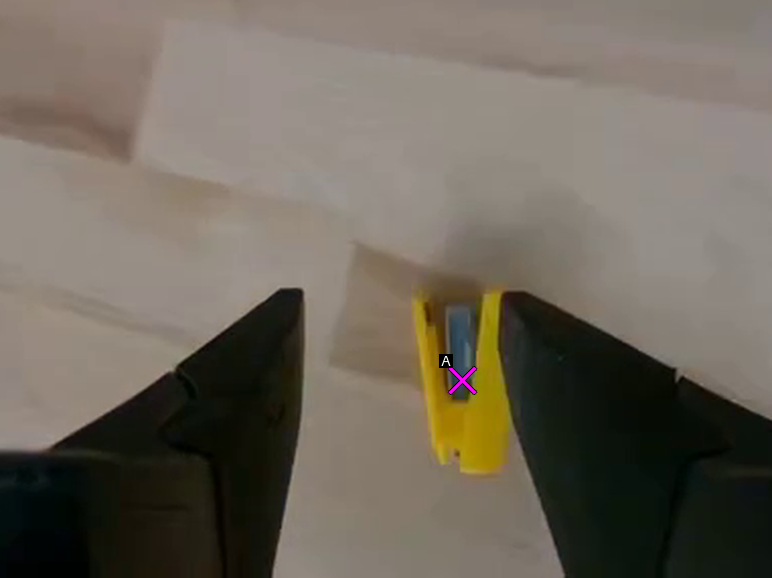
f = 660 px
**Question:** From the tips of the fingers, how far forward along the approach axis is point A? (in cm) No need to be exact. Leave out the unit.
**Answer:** 3

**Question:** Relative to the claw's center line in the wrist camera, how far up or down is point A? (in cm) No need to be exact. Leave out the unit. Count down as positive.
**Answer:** +3

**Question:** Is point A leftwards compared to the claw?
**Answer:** Nope.

